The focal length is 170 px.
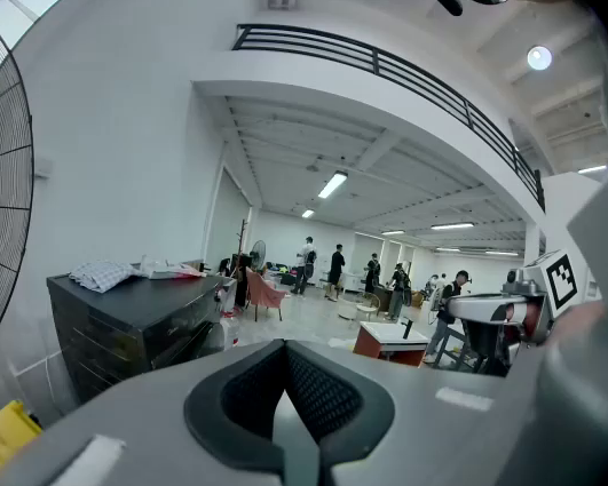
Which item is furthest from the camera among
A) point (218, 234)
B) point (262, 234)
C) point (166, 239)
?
point (262, 234)

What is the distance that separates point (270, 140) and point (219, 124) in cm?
79.5

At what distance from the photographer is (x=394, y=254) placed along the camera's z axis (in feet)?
17.169

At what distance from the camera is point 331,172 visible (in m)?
3.034

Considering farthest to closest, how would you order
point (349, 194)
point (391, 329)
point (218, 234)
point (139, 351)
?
point (349, 194) → point (218, 234) → point (391, 329) → point (139, 351)

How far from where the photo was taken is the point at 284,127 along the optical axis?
201.9cm

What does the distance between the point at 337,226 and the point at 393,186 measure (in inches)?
92.15

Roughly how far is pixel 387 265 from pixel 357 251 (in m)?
1.076

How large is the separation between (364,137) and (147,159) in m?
2.224

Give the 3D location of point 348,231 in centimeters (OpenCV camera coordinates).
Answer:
(135.1, -35.3, 524.4)

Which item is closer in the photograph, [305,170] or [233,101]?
[233,101]

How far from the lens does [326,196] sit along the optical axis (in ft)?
11.540

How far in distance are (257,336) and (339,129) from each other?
9.493 ft

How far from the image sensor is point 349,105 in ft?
4.125

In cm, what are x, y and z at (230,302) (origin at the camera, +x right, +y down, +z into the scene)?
(-90.3, 73.8, 194.2)

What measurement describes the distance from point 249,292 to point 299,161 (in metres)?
2.419

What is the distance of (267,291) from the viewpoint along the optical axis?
2709 mm

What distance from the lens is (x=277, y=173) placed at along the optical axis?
3.413 meters

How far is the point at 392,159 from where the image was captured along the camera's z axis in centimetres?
230.5

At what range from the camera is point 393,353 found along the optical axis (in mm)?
1427

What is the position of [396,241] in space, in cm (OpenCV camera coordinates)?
(294.0, -7.0, 527.3)

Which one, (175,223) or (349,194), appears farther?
(349,194)

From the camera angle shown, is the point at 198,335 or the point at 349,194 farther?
the point at 349,194
